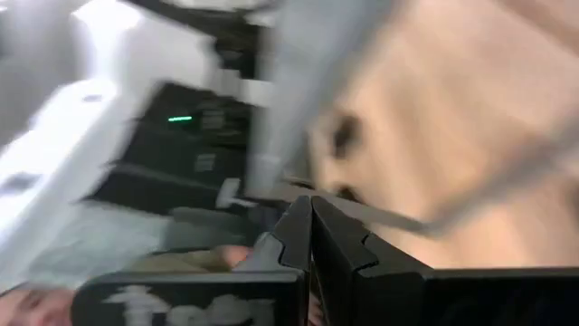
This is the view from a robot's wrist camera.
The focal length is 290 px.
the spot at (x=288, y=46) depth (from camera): 195 mm
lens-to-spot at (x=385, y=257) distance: 63 mm
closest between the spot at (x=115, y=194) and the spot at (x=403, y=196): The spot at (x=403, y=196)
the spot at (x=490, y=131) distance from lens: 210 mm
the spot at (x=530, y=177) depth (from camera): 177 mm
